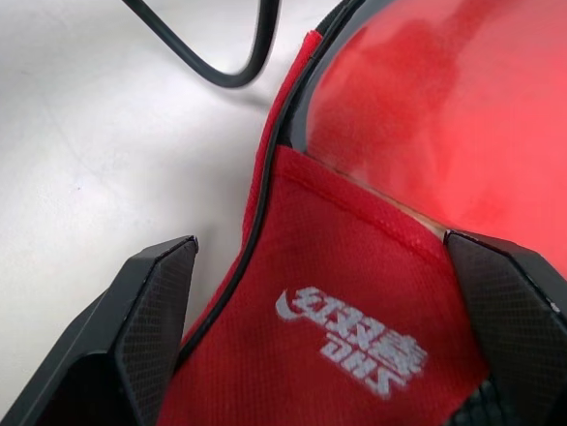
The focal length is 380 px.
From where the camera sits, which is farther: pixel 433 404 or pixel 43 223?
pixel 43 223

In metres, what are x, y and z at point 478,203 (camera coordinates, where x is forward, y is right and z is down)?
(0.110, 0.056, -0.003)

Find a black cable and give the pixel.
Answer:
[230,79]

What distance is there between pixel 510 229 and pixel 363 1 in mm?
84

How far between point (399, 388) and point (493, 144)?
7.7cm

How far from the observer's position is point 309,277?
0.312 feet

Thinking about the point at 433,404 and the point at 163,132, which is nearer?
the point at 433,404

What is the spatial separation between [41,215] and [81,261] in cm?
2.5

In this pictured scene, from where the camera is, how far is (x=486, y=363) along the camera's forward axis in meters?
0.084

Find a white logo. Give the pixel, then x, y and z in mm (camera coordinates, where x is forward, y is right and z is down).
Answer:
[352,345], at (87, 16, 30)

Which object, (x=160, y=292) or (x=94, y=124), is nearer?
(x=160, y=292)

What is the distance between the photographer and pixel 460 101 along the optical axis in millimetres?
119

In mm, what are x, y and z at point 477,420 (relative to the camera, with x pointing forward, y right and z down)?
(79, 40, 43)

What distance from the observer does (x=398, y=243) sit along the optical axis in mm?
101

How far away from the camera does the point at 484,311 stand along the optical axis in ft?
0.273

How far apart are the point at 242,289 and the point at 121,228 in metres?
0.054

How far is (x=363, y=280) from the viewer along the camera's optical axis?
0.095 meters

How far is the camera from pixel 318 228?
0.102 metres

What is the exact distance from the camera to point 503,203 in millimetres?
112
